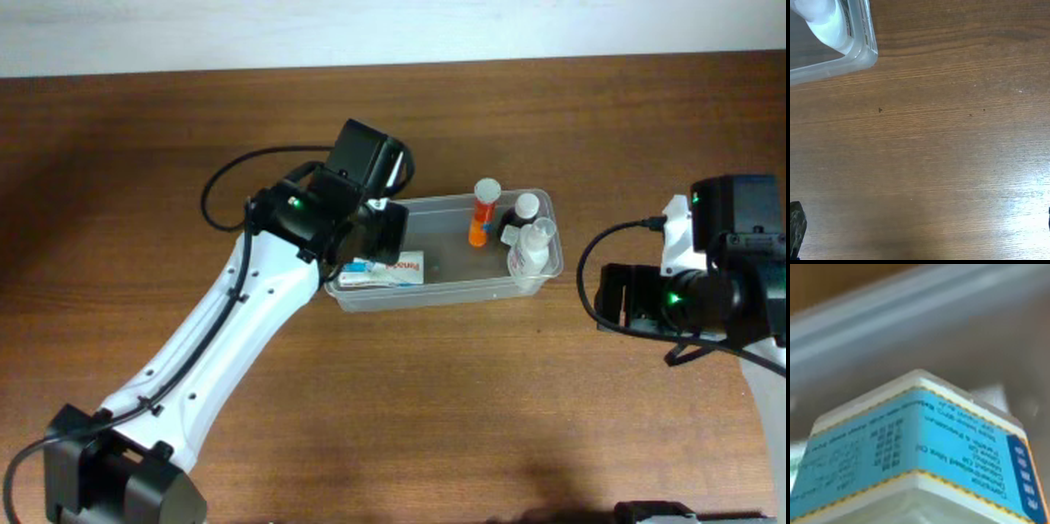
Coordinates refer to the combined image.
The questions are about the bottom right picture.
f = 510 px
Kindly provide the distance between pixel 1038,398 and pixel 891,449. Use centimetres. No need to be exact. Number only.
22

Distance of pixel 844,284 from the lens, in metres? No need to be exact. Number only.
0.28

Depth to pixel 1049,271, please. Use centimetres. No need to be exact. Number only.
29

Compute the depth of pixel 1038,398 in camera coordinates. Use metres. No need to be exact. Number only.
0.29

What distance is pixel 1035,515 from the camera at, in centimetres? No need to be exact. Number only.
7

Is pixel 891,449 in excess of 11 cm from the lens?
no

